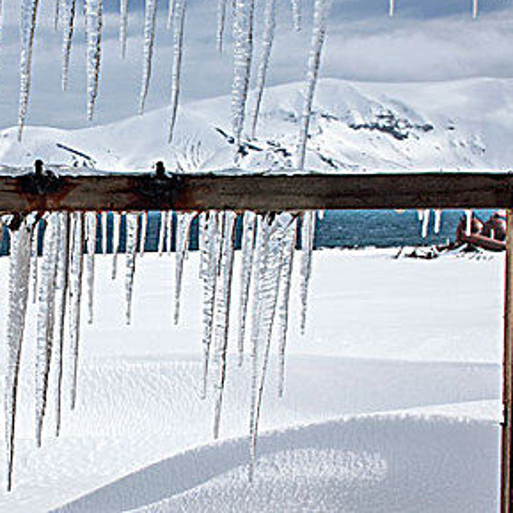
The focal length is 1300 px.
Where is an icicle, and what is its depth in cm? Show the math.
Location: (16, 332)
Opposite edges: (6, 485), (31, 215)
Span in pixels = sqrt((31 - 6)**2 + (485 - 215)**2) = 271 px
Actual span ~ 31.8 cm
Depth = focal length * actual span / span in pixels = 1300 * 31.8 / 271 = 152.5 cm
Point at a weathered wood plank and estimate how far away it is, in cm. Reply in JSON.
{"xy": [141, 192], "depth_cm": 142.2}
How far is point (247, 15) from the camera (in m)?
1.670
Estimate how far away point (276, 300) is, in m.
1.657
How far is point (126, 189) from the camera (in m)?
1.425
